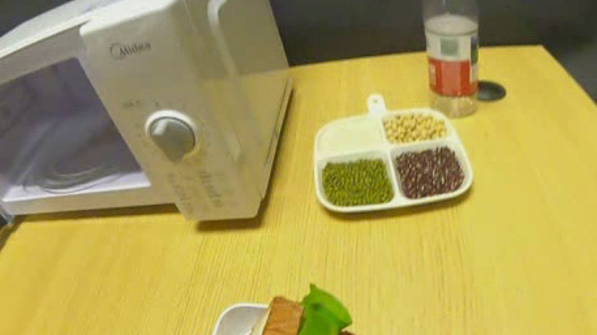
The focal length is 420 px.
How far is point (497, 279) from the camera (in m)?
0.30
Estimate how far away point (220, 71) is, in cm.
33.8
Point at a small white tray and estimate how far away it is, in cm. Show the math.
Pixel: (353, 136)
Edge pixels: (314, 163), (459, 139)
Size in pixels = √((459 − 314)² + (163 − 139)²) = 147 px
Actual size ≈ 15.9 cm
Depth = focal length × actual size ÷ size in pixels = 420 × 15.9 ÷ 147 = 45.4 cm
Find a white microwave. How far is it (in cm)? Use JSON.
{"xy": [115, 106], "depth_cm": 31.5}
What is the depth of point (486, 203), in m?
0.36
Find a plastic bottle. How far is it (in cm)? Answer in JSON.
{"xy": [451, 5], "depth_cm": 36.8}
